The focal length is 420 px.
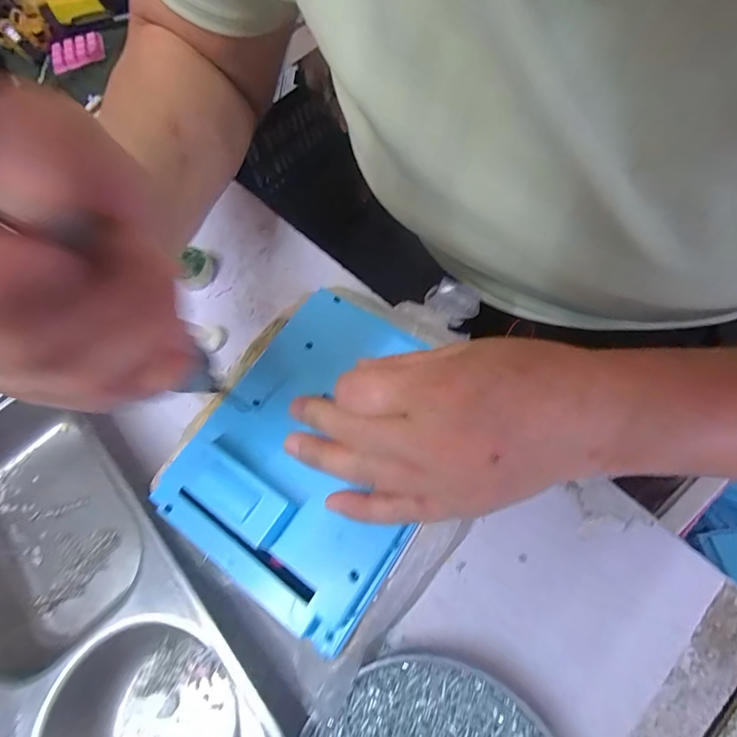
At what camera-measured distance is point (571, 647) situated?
219 mm

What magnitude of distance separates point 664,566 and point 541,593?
0.224ft

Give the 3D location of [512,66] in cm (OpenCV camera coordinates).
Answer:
(5.8, -12.2, 17.0)

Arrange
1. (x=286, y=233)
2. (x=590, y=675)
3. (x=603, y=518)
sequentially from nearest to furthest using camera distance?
(x=590, y=675), (x=603, y=518), (x=286, y=233)

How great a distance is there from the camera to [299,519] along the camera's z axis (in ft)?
0.682

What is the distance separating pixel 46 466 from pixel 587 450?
0.339m

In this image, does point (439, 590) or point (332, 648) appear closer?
point (332, 648)

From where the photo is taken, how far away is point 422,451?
0.170m

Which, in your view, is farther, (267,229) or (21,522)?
(267,229)

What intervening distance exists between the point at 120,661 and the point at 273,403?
0.158 metres

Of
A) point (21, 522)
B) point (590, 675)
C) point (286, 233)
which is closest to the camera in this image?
point (590, 675)

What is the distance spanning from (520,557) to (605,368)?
0.123 metres

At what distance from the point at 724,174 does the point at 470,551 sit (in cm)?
21.2

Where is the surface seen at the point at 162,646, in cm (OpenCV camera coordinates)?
(-11.4, 15.4, 23.3)

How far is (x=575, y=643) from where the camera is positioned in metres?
0.220

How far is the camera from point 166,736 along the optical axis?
222mm

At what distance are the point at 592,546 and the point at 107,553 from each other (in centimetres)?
29.3

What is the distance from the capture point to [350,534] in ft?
0.663

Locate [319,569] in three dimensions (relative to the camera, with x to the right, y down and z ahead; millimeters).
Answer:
(-23, 94, 196)

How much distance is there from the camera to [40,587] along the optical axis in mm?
257

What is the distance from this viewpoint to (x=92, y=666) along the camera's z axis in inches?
8.51

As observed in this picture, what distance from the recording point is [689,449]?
179 millimetres

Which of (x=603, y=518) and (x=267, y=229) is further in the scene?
(x=267, y=229)
